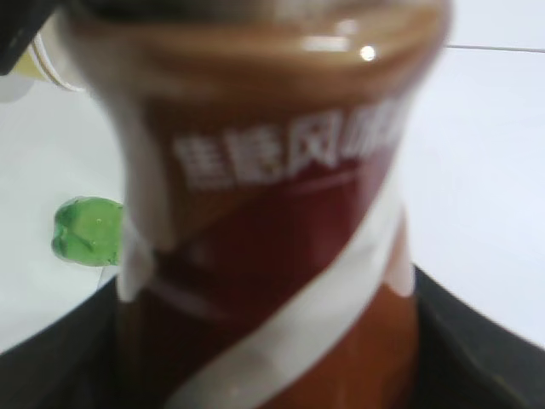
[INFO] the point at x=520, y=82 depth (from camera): 0.370 m
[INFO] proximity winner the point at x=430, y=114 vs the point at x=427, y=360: The point at x=427, y=360
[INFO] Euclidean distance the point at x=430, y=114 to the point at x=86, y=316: 0.344 m
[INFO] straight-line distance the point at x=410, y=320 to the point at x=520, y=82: 0.360 m
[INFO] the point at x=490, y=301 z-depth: 0.347 m
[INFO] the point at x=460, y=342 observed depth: 0.072 m
